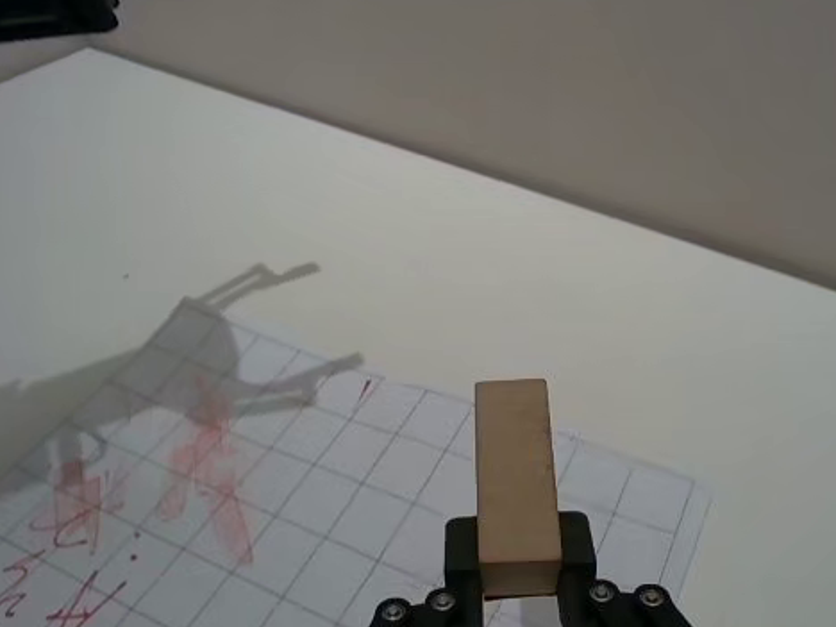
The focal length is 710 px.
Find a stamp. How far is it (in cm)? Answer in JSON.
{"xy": [517, 472], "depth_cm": 16.2}
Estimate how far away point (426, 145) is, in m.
0.436
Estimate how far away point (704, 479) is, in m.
0.276
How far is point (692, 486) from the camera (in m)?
0.274
